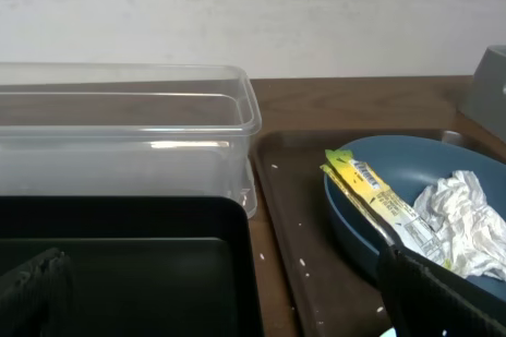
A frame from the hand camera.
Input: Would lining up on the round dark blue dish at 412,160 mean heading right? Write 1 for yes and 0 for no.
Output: 1
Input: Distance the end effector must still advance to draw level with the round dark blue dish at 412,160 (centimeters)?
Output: 25.8 centimeters
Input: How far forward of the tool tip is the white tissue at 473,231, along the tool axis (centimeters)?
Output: 16.3 centimeters
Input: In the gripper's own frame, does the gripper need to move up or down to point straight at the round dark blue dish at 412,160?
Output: Down
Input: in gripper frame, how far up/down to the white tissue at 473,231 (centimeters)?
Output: 12.8 centimeters down
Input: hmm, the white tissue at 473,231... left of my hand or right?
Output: Right
